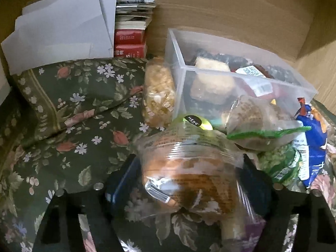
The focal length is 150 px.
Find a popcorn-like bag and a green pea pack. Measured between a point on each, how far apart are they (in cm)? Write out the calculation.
Popcorn-like bag: at (159, 95), depth ~ 14.5 cm
Green pea pack: at (281, 164), depth ~ 12.8 cm
Difference in the image plane ~ 14.3 cm
Depth difference = 14.5 - 12.8 = 1.7 cm
Straight-line distance = sqrt(difference in the image plane**2 + depth difference**2) = sqrt(14.3**2 + 1.7**2) = 14.4 cm
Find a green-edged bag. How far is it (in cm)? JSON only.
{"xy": [257, 117], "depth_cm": 12.0}
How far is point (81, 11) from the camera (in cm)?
14.1
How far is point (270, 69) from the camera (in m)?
0.310
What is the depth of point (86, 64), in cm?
17.1
